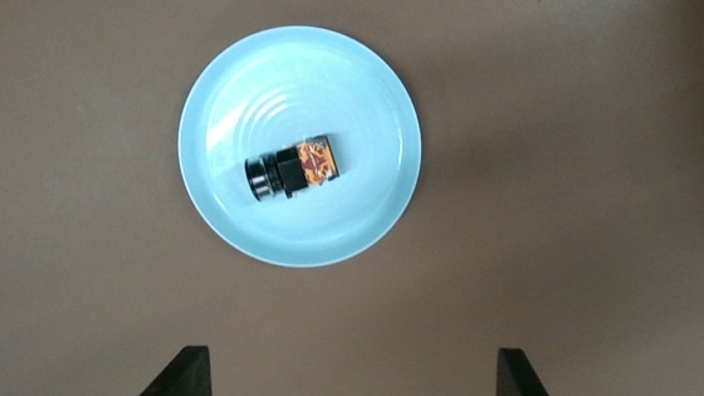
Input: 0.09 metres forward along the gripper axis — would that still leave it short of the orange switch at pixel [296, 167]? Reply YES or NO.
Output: YES
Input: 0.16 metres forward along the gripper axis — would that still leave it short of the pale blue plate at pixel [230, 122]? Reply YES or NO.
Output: YES
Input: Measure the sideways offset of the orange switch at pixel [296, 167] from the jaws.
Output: That's 0.057 metres left.
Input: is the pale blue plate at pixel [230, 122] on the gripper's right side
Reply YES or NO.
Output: NO
